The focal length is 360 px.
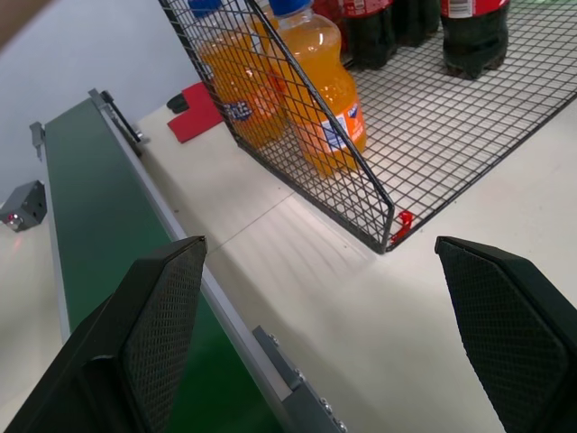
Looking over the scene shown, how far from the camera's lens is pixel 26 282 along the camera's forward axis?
40.2cm

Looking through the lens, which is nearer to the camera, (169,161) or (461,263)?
(461,263)

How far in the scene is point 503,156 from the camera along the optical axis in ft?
0.940

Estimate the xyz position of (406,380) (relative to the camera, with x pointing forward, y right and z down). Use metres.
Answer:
(0.202, 0.066, 0.091)

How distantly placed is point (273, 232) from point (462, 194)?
0.157 metres

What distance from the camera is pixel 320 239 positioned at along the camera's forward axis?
11.60 inches

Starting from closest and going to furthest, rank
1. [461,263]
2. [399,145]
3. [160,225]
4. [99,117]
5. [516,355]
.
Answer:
1. [516,355]
2. [461,263]
3. [160,225]
4. [399,145]
5. [99,117]

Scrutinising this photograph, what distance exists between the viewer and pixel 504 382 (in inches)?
2.89

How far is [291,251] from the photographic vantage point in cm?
29.7

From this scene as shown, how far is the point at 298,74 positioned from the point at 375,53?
27.5 cm

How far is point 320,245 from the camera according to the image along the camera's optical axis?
0.290 m

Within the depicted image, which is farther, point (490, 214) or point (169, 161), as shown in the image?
point (169, 161)

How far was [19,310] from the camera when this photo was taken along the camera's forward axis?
373 mm

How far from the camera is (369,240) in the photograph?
0.893ft

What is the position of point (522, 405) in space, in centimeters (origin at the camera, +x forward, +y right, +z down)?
(6.8, 4.4, 3.6)

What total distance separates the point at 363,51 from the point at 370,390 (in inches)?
14.59

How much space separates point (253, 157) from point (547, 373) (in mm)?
367

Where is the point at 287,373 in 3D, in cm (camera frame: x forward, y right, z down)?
(15.6, -0.1, 6.8)

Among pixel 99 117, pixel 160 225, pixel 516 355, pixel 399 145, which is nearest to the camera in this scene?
pixel 516 355

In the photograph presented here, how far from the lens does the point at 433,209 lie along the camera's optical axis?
10.85 inches

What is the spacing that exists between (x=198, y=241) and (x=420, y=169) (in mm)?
257

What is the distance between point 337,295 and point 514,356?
0.187m

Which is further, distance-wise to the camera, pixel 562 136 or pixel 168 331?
pixel 562 136
